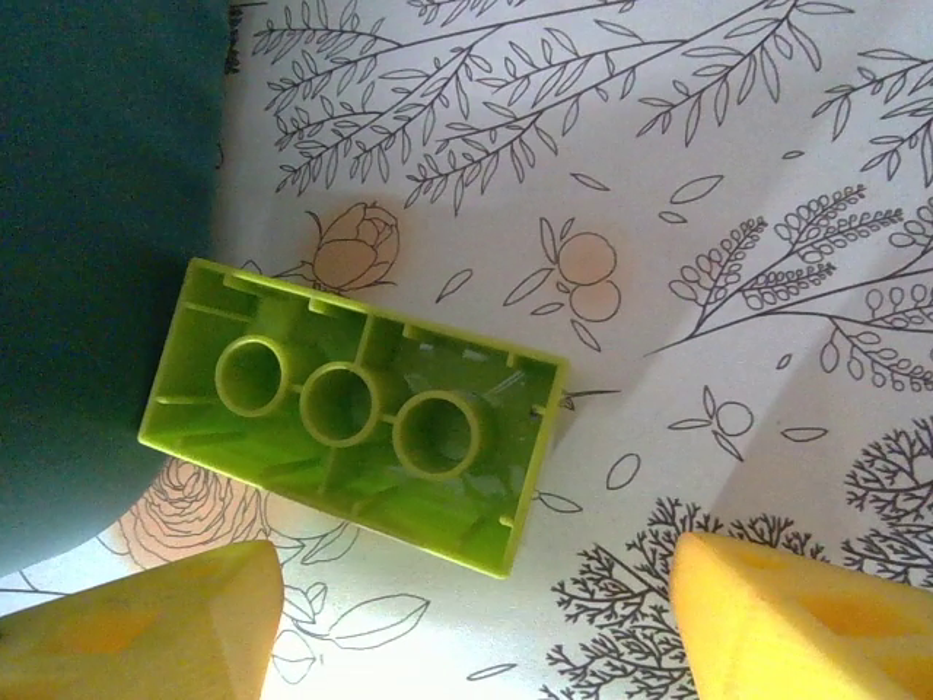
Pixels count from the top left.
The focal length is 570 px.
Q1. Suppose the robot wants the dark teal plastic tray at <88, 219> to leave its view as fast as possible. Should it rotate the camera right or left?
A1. right

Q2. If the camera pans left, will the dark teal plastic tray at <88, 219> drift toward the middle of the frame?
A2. yes

